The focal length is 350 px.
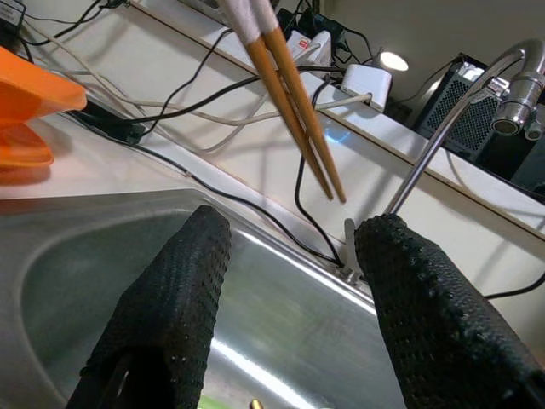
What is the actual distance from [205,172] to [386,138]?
297 mm

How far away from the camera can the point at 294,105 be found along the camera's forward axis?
13.3 cm

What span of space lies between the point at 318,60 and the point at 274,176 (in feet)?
0.65

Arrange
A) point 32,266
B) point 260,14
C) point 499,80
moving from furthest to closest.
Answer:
point 499,80, point 32,266, point 260,14

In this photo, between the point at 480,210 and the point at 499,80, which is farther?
the point at 480,210

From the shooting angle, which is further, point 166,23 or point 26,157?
point 166,23

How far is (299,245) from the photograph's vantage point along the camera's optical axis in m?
0.55

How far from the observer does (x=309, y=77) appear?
20.74 inches

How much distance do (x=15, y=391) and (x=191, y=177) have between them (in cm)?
46.5

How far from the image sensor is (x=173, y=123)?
0.60 meters

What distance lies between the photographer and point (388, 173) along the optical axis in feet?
1.79

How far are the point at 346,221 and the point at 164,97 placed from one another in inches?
14.61

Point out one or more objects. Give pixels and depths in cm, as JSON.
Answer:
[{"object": "chopsticks", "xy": [284, 84], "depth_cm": 12.6}]

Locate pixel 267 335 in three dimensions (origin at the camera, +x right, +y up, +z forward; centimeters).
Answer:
(-0.8, -18.9, 47.9)

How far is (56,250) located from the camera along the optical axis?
0.22 m

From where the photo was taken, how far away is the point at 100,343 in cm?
5.9

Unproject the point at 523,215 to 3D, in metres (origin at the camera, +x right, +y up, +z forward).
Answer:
(0.364, -0.021, 0.495)

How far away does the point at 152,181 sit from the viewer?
0.45 m
